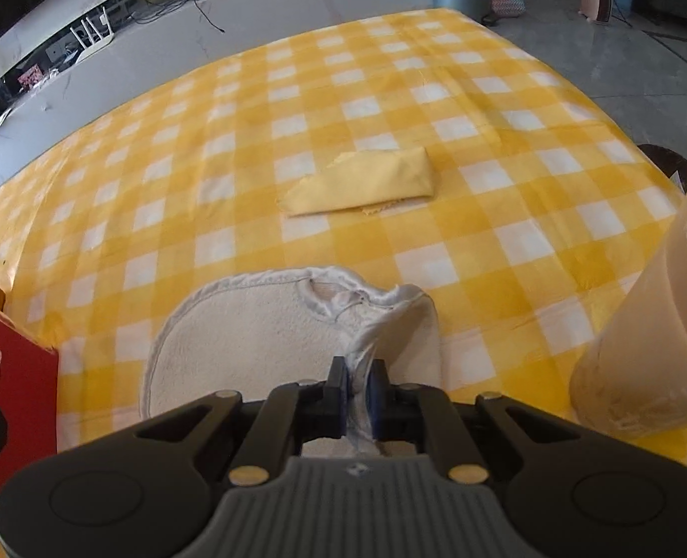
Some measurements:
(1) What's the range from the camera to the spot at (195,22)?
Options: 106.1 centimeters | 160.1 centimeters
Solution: 106.1 centimeters
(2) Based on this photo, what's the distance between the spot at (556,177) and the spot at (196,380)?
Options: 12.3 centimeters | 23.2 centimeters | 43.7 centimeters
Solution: 23.2 centimeters
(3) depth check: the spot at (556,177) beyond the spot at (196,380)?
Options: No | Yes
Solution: Yes
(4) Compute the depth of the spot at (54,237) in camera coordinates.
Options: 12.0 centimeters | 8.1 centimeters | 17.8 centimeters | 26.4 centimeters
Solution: 26.4 centimeters
